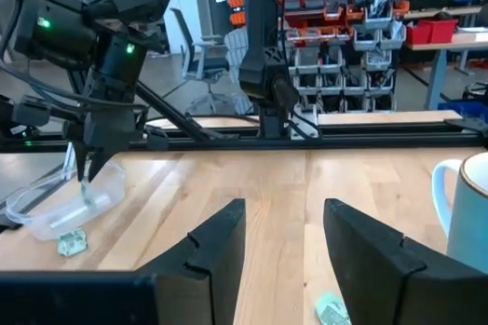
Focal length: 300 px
* **gripper translation to the bin at x=63, y=215:** Left 27.4 cm, then down 16.1 cm, then forward 25.9 cm.
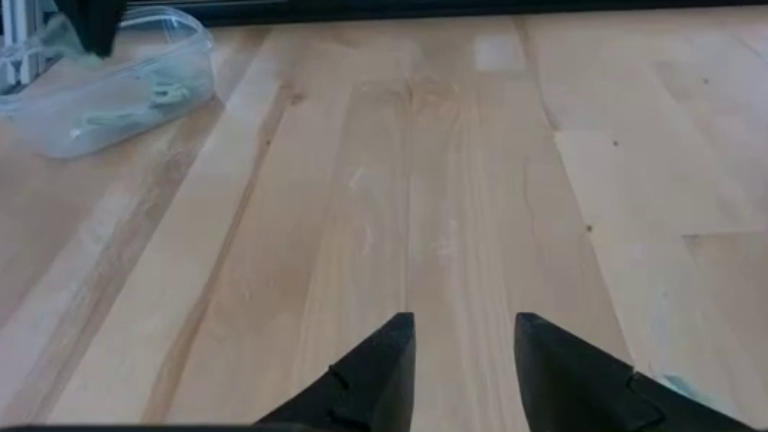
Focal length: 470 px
* **gripper translation to the bin at x=91, y=83:** Left 22.5 cm, then up 5.2 cm, then forward 22.4 cm.
